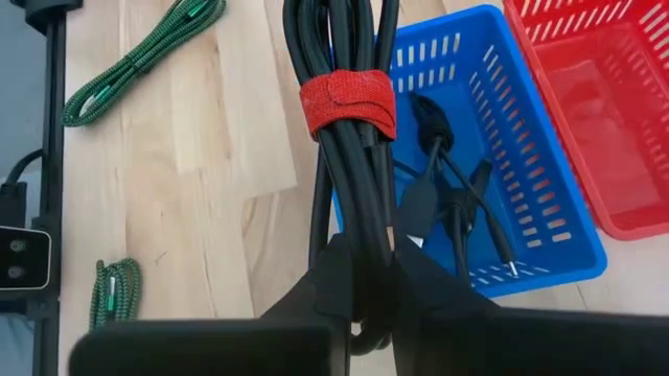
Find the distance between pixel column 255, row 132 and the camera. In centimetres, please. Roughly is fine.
26 cm
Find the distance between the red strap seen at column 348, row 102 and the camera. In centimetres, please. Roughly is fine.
9 cm
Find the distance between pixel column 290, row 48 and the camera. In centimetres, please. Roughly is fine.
10 cm
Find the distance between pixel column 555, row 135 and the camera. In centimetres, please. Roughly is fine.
16 cm
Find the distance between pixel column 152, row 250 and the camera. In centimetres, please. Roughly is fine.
25 cm
